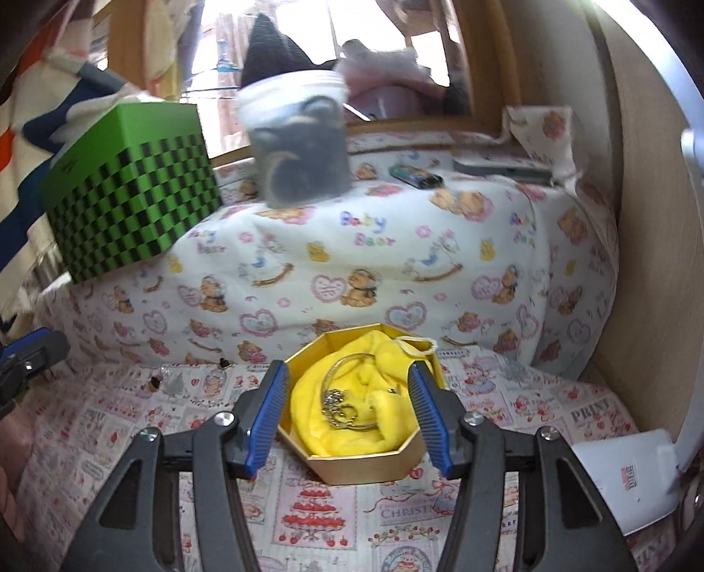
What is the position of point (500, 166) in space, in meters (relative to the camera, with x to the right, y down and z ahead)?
(0.130, -0.106, 0.196)

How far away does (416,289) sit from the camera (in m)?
0.217

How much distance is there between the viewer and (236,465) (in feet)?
0.187

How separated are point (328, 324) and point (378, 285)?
57mm

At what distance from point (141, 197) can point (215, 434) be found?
0.184m

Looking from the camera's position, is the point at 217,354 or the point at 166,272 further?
the point at 217,354

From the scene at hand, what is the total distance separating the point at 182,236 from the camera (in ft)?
0.658

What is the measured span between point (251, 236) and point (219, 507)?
0.184 metres

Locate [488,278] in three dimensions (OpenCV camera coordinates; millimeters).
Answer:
(112, -7, 204)

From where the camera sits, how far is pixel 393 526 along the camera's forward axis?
0.365 ft

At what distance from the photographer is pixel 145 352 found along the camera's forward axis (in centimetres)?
26.0

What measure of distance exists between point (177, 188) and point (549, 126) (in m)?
0.363

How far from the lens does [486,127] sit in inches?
10.93

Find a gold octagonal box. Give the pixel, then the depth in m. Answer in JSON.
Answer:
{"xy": [360, 464], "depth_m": 0.125}

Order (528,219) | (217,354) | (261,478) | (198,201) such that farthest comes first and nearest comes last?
(217,354), (198,201), (528,219), (261,478)

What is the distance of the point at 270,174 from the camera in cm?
19.2

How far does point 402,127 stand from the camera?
279 mm

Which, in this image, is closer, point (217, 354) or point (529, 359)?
point (529, 359)

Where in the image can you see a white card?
[626, 476]
